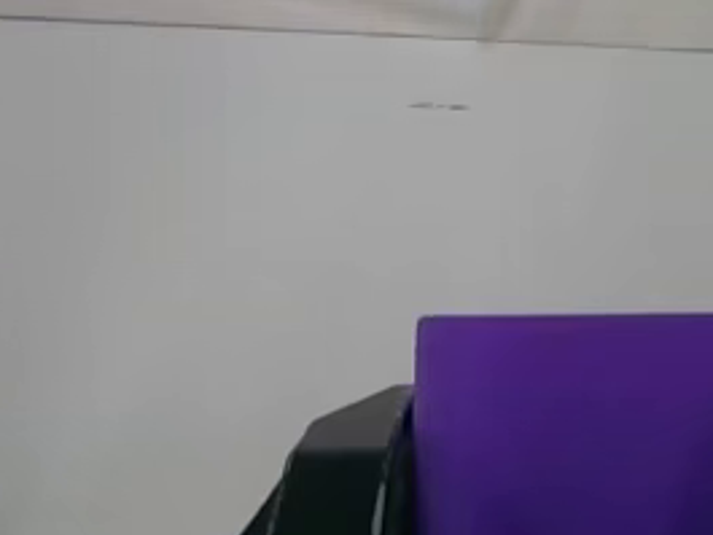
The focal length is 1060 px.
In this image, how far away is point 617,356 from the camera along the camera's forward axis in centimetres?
8.6

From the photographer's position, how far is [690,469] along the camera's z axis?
78 mm

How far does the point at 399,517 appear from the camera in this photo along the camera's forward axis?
73 millimetres

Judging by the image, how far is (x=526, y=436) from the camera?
8.2 centimetres

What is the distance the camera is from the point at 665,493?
0.077 meters

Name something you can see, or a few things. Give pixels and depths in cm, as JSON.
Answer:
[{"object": "purple cube", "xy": [598, 504], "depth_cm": 7.7}]

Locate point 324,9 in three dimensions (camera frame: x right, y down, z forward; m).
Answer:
(-0.008, -0.069, 0.291)

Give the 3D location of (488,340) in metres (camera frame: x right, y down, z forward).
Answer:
(0.011, 0.006, 0.089)

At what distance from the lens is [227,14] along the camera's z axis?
29.4cm

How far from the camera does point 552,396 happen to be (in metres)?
0.084

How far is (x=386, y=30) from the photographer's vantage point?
281 millimetres
